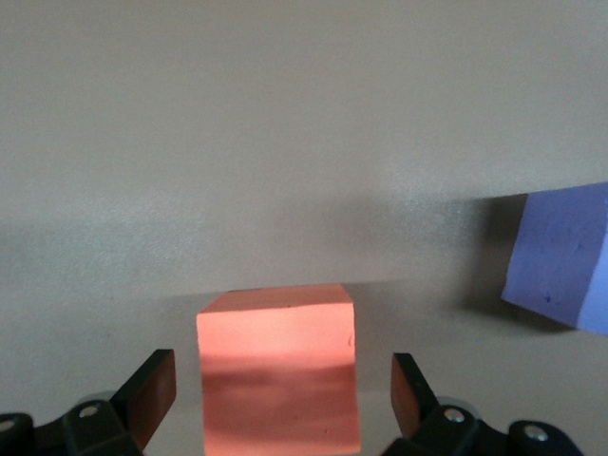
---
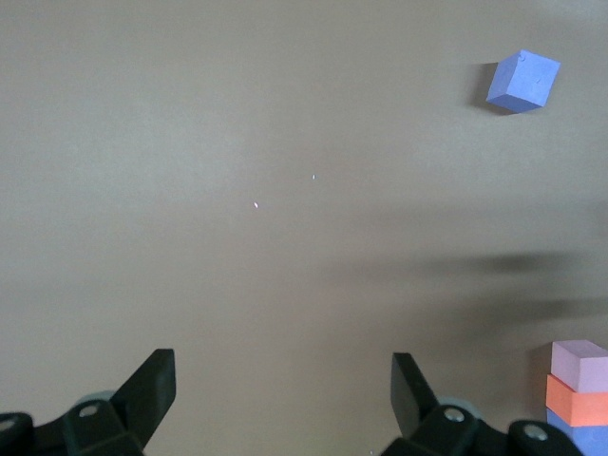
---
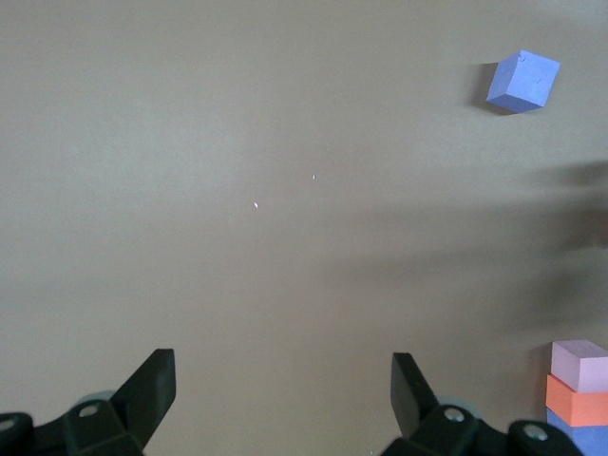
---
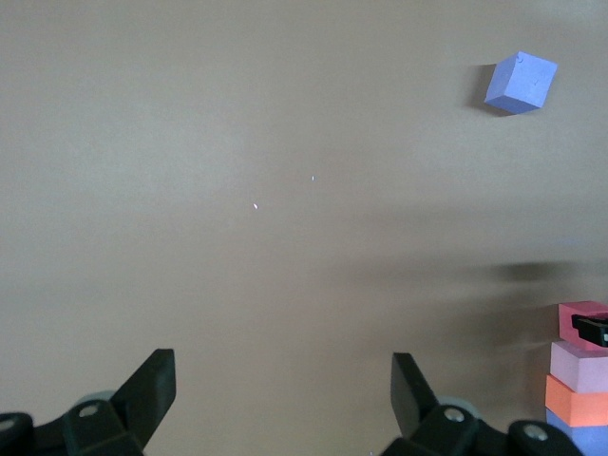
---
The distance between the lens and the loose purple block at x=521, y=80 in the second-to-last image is 51.0cm.
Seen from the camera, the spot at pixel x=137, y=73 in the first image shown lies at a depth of 20.1cm.
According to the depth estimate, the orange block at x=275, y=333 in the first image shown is 14.9cm from the camera.
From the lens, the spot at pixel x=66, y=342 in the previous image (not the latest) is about 60.5cm away.
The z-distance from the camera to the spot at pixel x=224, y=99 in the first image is 20.2cm.
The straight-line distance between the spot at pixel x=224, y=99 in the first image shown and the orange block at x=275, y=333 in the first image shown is 13.0cm.
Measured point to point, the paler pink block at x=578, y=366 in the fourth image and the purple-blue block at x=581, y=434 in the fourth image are 11.7cm apart.
